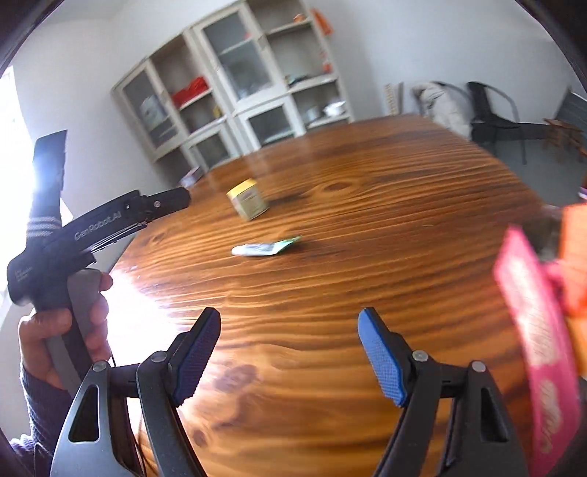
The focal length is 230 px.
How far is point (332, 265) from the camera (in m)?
0.246
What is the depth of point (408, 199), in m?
0.277
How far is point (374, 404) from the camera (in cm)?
12.9
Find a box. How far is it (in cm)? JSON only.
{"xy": [245, 196], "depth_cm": 36.0}
